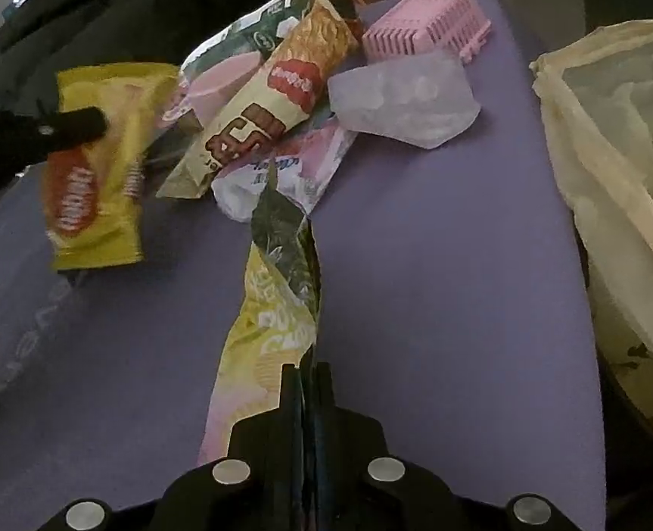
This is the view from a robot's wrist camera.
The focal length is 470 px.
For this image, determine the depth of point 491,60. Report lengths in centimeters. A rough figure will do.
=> Approximately 26 cm.
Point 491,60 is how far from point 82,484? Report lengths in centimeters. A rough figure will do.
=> 31 cm or so.
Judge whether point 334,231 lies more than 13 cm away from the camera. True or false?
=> True.
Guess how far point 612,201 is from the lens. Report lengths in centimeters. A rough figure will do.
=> Close to 14 cm.
